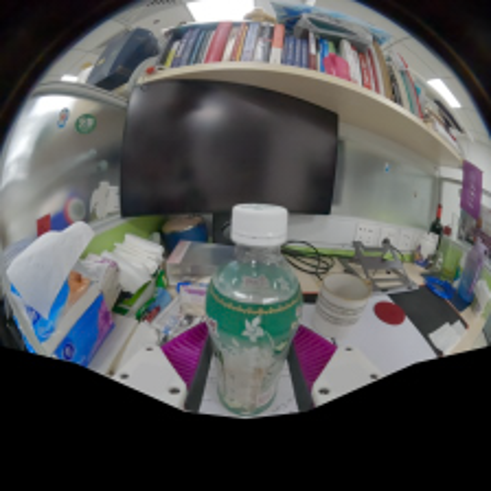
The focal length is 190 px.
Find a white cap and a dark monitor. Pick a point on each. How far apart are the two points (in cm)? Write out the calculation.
White cap: pixel (264, 226), depth ≈ 9.4 cm
Dark monitor: pixel (189, 145), depth ≈ 35.3 cm
Gap in the image plane ≈ 23.7 cm
Depth gap = 35.3 - 9.4 = 25.9 cm
Distance = √(gap in the image plane² + depth gap²) = √(23.7² + 25.9²) = 35.1 cm
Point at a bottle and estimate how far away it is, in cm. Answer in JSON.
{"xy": [255, 301], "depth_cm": 9.4}
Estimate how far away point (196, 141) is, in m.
0.353
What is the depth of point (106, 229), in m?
0.310
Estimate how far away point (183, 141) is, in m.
0.345
